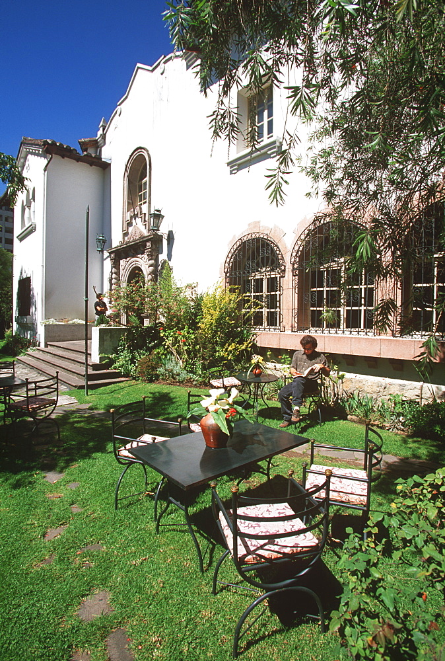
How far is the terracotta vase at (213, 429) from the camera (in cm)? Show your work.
Endpoints: (202, 418), (225, 447)
Real size ≈ 30.8 cm
Size in the image = sqrt((225 - 202)^2 + (447 - 418)^2) = 37 px
Focal length ≈ 360 px
Distance = focal length * real size / size in the image = 360 * 30.8 / 37 = 299.7 cm
